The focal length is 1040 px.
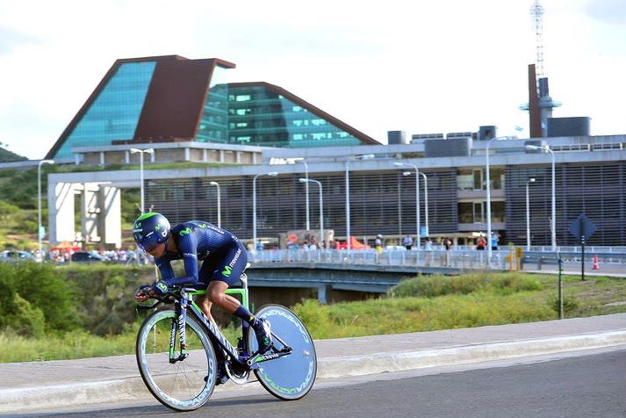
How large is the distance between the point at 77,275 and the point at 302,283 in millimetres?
16469

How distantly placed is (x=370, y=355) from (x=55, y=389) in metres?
3.95

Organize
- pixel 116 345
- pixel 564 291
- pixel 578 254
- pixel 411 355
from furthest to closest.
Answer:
pixel 578 254
pixel 564 291
pixel 116 345
pixel 411 355

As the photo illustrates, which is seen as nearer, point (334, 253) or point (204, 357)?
point (204, 357)

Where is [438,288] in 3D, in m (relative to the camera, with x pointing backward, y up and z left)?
(-42.03, -3.20, -5.05)

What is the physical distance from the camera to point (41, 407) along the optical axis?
859 centimetres

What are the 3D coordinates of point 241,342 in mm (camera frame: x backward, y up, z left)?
(-8765, -1124, 604)

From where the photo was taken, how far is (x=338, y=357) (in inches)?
442

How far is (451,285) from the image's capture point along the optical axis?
4234 centimetres

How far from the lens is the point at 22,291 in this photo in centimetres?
5063

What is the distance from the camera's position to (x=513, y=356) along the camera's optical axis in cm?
1302

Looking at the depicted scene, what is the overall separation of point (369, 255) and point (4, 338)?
34589mm

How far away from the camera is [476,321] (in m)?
22.7

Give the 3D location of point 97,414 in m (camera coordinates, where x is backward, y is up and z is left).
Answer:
(-8.05, -1.59, 1.67)

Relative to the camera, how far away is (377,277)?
58.0 m

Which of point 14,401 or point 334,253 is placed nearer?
point 14,401

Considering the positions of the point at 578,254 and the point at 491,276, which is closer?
the point at 491,276

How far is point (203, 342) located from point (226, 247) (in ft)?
2.73

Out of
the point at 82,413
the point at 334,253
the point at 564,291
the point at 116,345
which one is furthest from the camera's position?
the point at 334,253

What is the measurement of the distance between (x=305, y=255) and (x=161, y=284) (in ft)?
184

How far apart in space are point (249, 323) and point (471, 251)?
4391 centimetres

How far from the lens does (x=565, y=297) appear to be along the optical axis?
2829cm

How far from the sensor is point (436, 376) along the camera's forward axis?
10.7m
